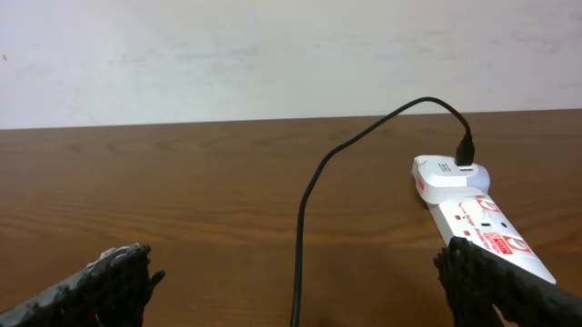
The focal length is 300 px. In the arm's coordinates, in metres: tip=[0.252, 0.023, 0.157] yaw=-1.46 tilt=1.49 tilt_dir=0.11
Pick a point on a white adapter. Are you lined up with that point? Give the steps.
White adapter: at (451, 185)
Spot straight below the gripper: below the picture
Gap right in the picture ≈ 0.161 m
Gap up in the picture ≈ 0.194 m
Picture right, in the arm's axes = (cos(yaw), sin(yaw)) = (cos(-1.46), sin(-1.46)) = (0.111, -0.994)
Picture up, in the arm's axes = (-sin(yaw), cos(yaw)) = (0.994, 0.111)
Move = gap right · picture right + gap up · picture up = 0.161 · (0.111, -0.994) + 0.194 · (0.994, 0.111) = (0.211, -0.139) m
New position = tip + move = (0.252, 0.023) + (0.211, -0.139) = (0.463, -0.116) m
Length of the move = √(0.211² + (-0.139)²) = 0.253 m
Lined up (within 0.02 m)? 0.253 ≥ 0.02, so no
